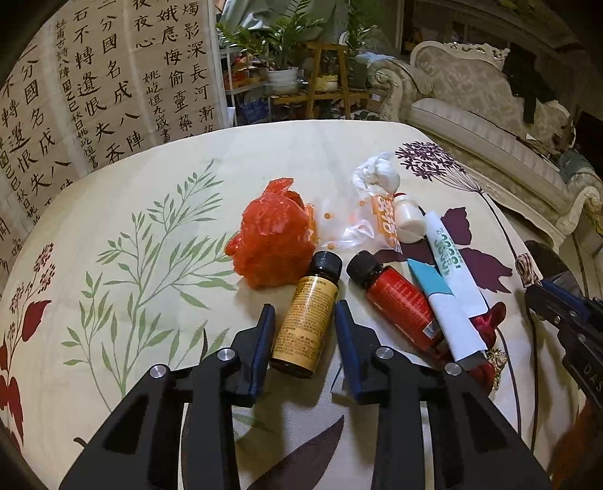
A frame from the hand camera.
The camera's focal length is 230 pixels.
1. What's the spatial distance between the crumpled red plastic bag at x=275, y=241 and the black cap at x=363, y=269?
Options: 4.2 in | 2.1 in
2.1 in
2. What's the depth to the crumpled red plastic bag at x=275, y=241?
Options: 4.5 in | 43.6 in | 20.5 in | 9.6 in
4.5 in
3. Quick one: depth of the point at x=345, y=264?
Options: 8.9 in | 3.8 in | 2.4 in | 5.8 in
5.8 in
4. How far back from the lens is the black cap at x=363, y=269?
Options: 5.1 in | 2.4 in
5.1 in
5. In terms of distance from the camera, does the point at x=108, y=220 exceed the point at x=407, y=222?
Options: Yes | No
Yes
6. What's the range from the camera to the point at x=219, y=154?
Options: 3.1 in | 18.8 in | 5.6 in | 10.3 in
10.3 in
